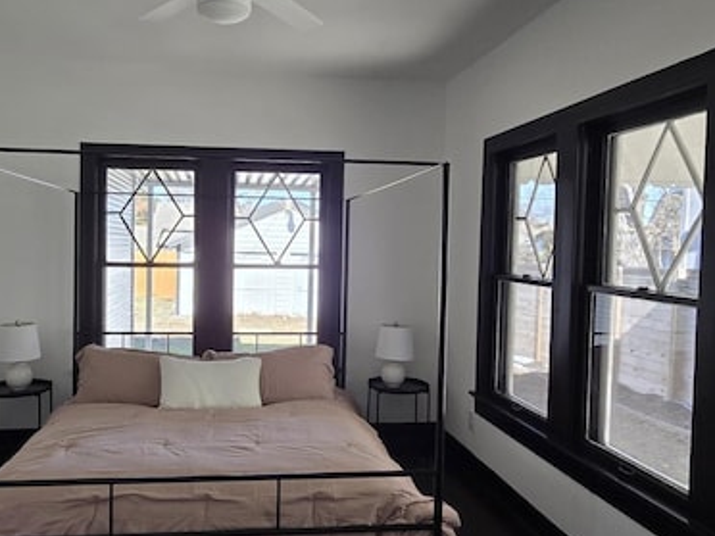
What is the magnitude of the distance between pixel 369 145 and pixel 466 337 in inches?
59.6

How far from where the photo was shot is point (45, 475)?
2151mm

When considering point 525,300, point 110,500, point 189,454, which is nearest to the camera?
point 110,500

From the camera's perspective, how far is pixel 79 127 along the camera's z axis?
3834 mm

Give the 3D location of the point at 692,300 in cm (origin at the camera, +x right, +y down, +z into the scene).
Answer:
(117, 12, 225)

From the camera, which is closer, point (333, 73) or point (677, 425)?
point (677, 425)

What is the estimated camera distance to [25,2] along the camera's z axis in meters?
2.78

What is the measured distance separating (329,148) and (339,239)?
648mm

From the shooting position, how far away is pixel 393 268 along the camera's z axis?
14.3 feet

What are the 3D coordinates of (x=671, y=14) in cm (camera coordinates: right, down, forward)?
(111, -91, 226)

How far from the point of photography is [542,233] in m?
3.34

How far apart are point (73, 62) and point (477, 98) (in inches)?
105

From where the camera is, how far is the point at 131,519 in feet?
6.81

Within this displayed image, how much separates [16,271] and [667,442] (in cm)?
378

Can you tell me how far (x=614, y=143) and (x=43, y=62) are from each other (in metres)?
3.47

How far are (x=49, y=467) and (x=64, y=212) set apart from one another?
2132 mm

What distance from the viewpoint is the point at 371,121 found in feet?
14.1

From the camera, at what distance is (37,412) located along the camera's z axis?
3.76 metres

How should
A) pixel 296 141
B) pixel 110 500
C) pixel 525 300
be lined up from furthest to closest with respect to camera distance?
1. pixel 296 141
2. pixel 525 300
3. pixel 110 500

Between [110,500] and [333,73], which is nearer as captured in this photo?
[110,500]

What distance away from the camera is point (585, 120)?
9.03ft

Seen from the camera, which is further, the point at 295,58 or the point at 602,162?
the point at 295,58

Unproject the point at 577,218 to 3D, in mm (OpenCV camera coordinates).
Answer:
(993, -229, 2849)
